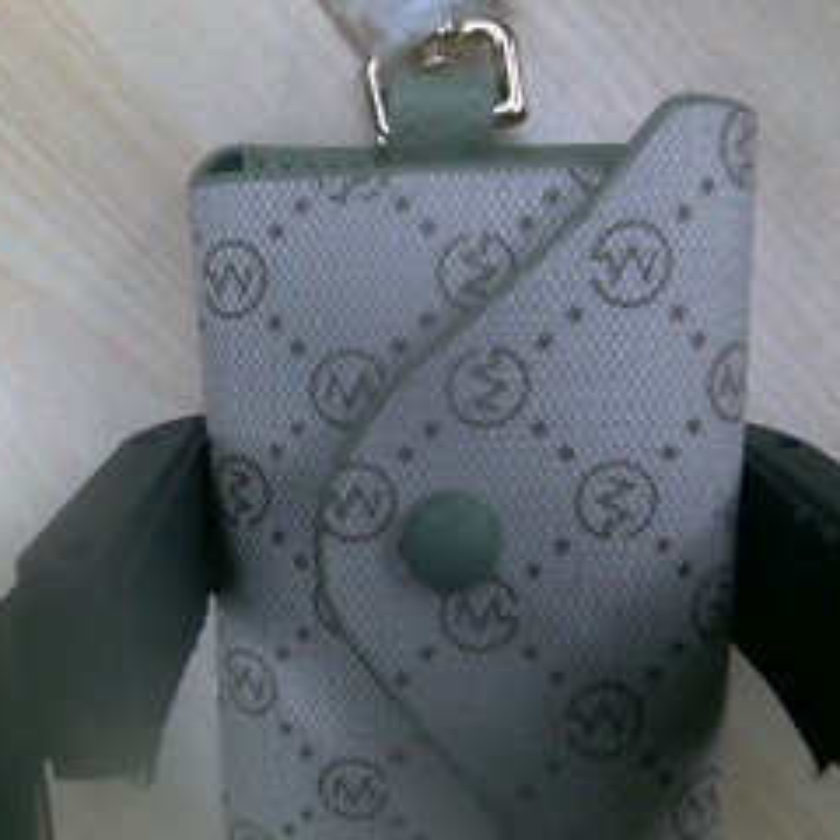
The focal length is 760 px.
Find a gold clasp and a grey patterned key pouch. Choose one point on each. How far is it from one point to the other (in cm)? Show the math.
Gold clasp: pixel (453, 68), depth ≈ 8.5 cm
Grey patterned key pouch: pixel (470, 509), depth ≈ 7.9 cm
Gap in the image plane ≈ 4.9 cm
Depth gap = 8.5 − 7.9 = 0.6 cm
Total distance = √(gap in the image plane² + depth gap²) = √(4.9² + 0.6²) = 4.9 cm
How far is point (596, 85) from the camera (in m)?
0.098
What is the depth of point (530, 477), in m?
0.080
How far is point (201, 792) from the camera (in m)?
0.120
